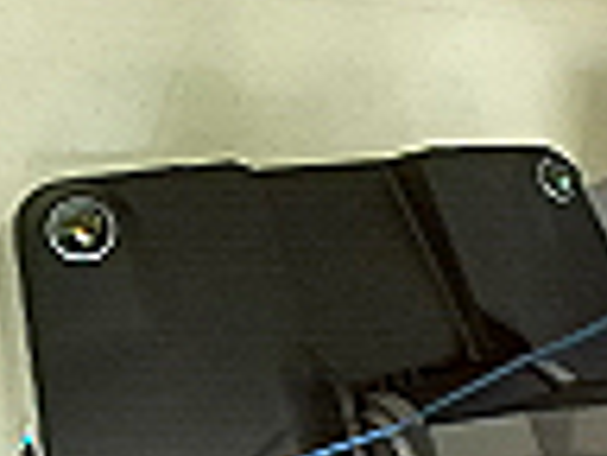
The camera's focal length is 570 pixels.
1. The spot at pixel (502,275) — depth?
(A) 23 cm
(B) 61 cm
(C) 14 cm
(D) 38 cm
(B)
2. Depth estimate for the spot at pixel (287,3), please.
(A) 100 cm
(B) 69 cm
(A)
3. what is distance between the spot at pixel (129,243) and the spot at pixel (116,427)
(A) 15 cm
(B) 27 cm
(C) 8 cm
(A)
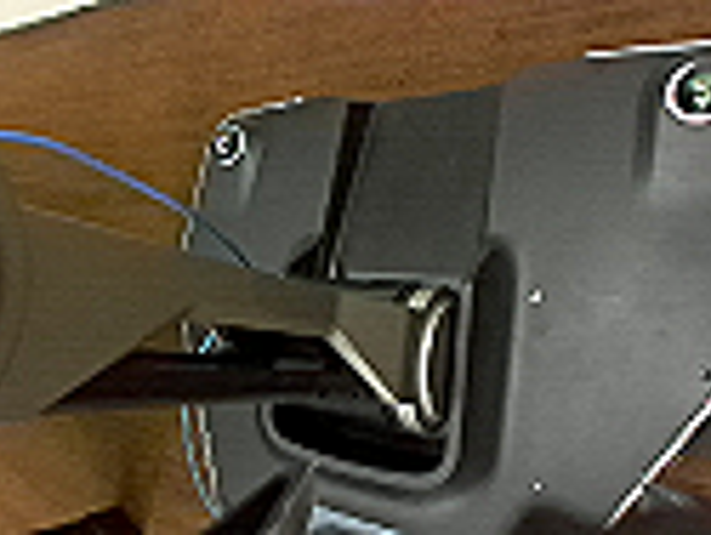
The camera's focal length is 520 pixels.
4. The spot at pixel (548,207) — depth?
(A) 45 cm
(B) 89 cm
(A)
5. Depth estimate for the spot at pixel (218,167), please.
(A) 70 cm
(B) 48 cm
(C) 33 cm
(A)
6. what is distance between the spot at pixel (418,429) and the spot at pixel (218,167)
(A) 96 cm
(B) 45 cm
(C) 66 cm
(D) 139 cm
(B)
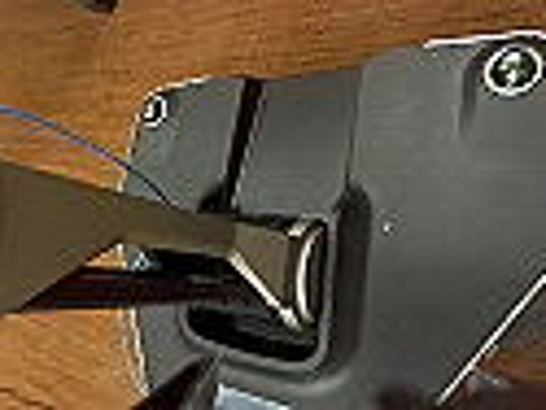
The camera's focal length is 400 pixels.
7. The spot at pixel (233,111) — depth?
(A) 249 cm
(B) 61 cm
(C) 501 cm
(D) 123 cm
(B)
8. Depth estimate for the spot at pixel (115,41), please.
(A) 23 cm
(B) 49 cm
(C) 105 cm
(C)
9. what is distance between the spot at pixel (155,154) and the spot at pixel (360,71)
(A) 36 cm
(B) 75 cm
(A)
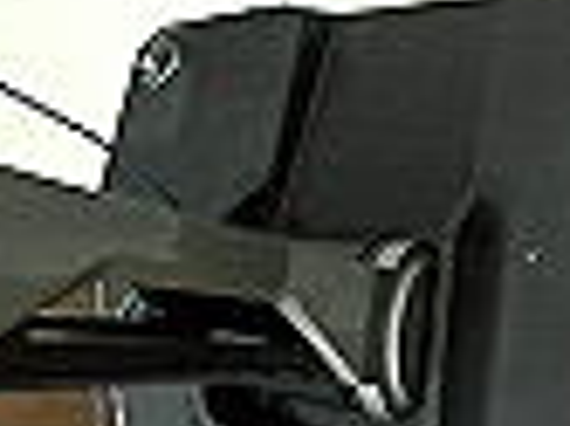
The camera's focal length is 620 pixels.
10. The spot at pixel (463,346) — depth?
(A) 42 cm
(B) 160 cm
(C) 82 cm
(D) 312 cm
(A)
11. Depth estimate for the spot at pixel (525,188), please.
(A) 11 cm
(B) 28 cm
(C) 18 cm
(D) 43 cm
(D)
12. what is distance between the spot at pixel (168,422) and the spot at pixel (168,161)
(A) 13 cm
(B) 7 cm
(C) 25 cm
(C)
